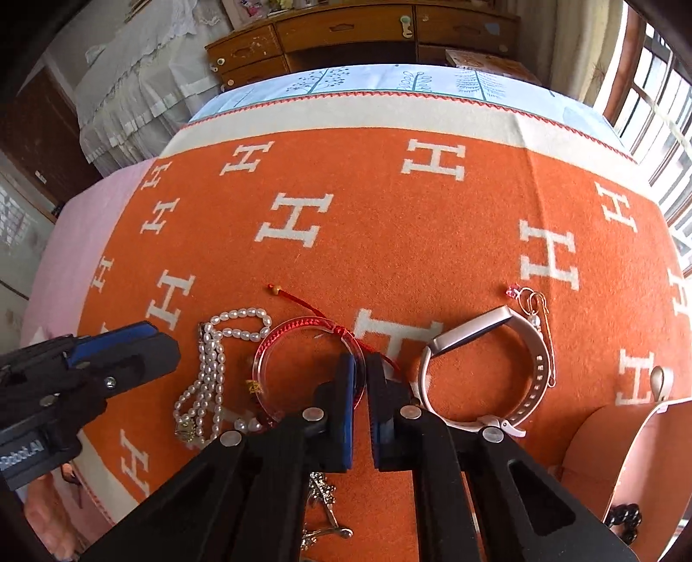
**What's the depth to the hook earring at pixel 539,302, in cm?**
12.6 centimeters.

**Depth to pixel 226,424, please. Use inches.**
The camera is 5.1 inches from pixel 226,424.

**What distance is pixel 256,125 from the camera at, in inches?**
Approximately 9.3 inches.

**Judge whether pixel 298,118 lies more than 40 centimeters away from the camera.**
no

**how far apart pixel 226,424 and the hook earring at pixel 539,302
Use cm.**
Roughly 19.5 centimeters in a straight line.

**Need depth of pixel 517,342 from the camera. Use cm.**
Approximately 12.2 centimeters.

